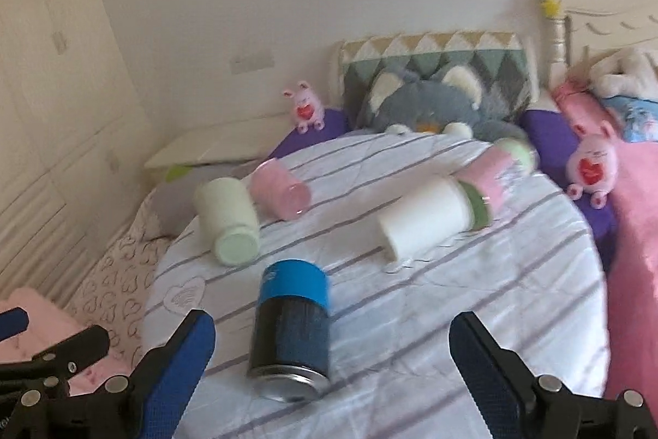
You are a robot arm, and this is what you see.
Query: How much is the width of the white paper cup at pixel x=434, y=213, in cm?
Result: 6.0 cm
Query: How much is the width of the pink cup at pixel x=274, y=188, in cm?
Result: 5.7 cm
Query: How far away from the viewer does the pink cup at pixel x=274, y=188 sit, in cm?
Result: 42.6 cm
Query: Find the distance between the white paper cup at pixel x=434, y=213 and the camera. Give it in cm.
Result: 31.9 cm
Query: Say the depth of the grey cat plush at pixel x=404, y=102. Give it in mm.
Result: 964 mm
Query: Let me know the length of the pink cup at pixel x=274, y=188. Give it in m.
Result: 0.086 m
